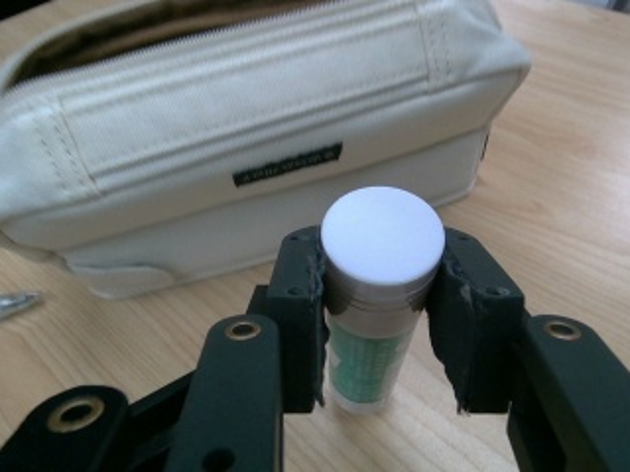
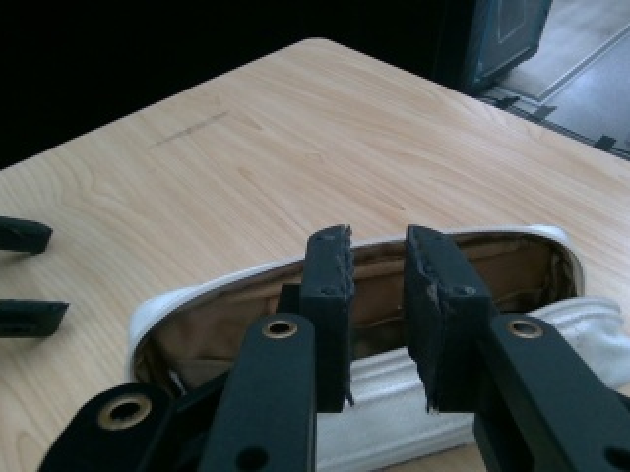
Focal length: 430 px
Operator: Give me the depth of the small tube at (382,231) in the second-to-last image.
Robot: Approx. 0.090 m.
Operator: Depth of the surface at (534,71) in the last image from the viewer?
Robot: Approx. 1.754 m.
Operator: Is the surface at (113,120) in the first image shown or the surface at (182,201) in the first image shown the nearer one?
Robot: The surface at (113,120) in the first image shown.
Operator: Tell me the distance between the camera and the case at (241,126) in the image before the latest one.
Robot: Approx. 0.135 m.
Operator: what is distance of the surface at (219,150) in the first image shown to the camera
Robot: Approx. 0.137 m.
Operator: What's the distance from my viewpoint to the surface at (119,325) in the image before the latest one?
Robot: Approx. 0.206 m.
